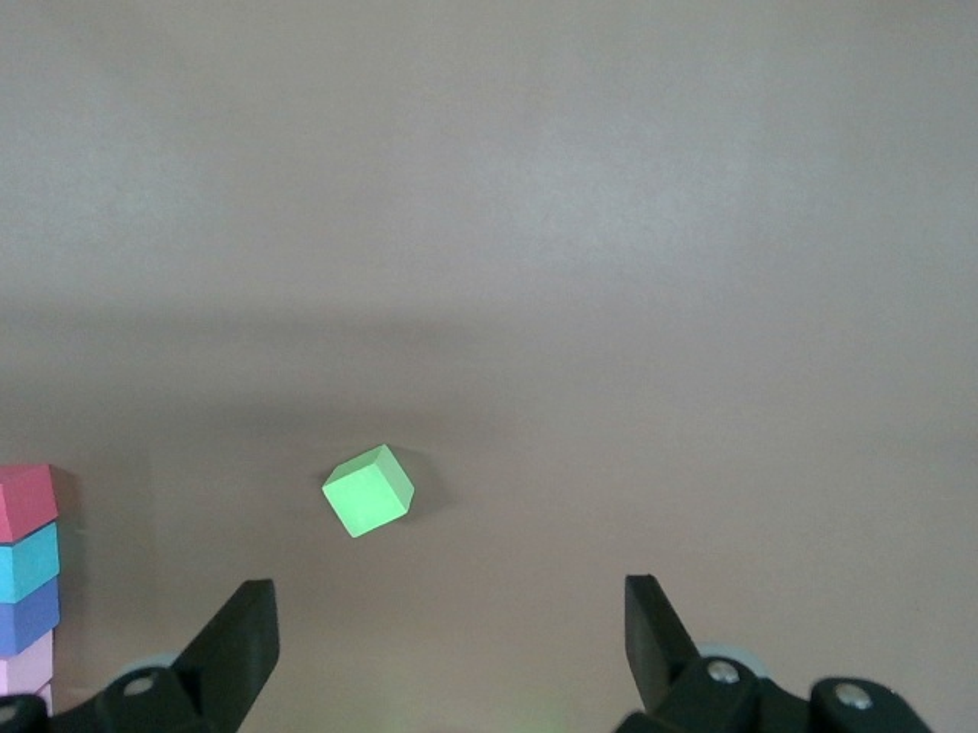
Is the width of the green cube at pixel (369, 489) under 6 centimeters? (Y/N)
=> N
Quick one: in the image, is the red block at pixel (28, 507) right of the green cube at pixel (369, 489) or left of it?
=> left
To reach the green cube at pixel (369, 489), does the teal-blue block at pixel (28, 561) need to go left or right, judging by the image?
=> right
